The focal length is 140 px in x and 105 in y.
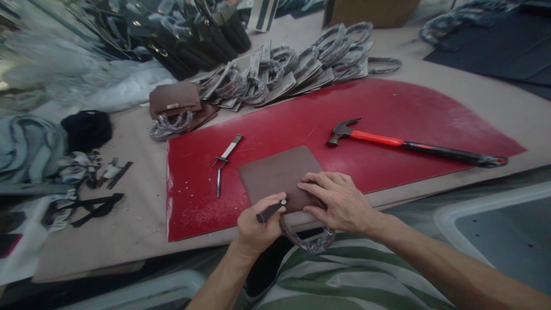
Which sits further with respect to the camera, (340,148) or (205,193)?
(205,193)

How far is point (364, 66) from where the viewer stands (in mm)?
407

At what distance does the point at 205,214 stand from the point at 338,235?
0.328 meters

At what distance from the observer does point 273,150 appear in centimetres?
35.0

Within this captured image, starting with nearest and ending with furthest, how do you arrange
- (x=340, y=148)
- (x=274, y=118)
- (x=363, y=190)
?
(x=363, y=190) → (x=340, y=148) → (x=274, y=118)

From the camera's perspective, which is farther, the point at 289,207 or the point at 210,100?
the point at 210,100

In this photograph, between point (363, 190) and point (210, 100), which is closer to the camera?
point (363, 190)

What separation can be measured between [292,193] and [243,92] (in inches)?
17.16

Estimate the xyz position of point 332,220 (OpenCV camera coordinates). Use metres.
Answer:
(0.103, 0.143, 0.224)

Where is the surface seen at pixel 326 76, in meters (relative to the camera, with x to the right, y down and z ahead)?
(0.167, -0.304, 0.396)

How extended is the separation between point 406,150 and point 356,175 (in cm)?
12.8

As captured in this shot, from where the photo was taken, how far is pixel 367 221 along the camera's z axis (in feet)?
0.683

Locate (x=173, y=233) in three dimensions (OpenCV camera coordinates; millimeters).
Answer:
(-223, 243, 317)

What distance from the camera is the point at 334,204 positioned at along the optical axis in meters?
0.224

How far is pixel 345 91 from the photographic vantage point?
39.4 centimetres

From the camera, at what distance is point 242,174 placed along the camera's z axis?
340 millimetres

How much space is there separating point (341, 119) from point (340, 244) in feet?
1.256

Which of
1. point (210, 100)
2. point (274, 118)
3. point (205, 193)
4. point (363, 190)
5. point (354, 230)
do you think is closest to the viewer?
point (354, 230)

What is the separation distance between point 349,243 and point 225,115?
57.8cm

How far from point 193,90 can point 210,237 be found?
24.00 inches

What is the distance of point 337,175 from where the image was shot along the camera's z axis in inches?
10.09

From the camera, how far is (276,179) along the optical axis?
31.2 cm

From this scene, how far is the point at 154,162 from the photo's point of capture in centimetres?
45.7
